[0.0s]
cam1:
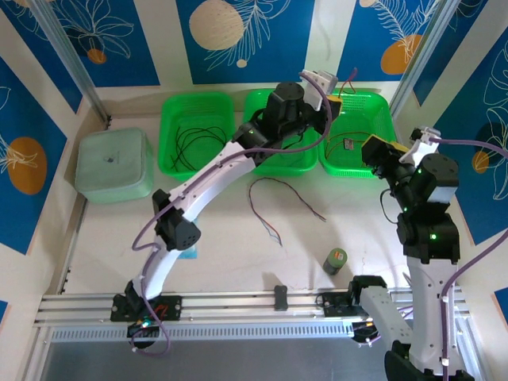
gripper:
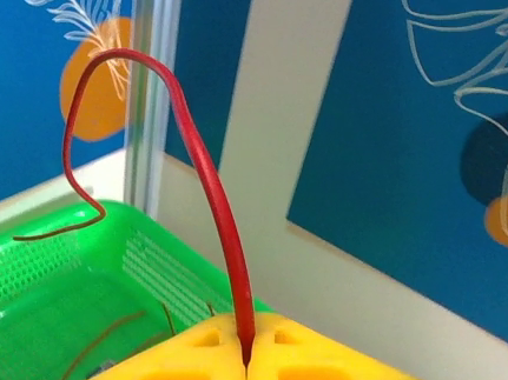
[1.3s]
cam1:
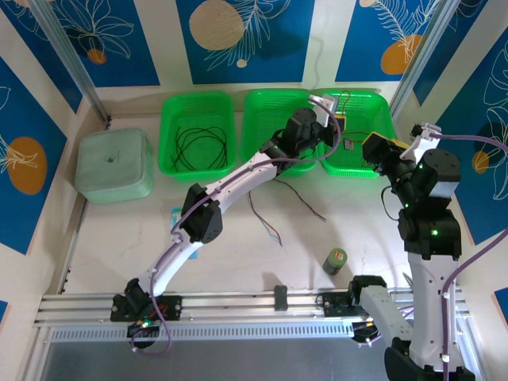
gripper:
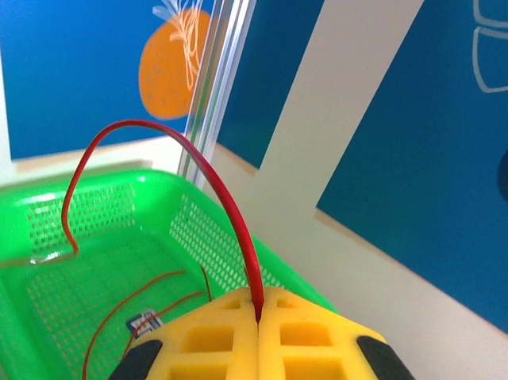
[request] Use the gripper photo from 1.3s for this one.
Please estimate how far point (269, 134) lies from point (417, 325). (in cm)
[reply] 34.2
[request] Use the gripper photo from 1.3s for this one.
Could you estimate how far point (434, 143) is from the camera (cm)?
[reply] 35.9
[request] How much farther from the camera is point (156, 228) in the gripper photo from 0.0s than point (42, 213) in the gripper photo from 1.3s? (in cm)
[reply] 21.4
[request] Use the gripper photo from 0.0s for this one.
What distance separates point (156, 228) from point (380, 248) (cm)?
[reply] 26.9
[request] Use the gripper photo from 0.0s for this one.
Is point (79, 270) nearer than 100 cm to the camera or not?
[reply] yes
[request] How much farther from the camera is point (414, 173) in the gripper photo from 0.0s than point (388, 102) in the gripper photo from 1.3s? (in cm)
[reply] 10.7
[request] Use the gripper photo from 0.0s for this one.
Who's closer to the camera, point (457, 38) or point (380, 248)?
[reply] point (457, 38)
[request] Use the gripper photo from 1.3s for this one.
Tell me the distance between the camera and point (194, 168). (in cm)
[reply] 56.4
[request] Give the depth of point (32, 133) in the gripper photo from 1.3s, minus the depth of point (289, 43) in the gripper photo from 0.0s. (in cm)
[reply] -16.2
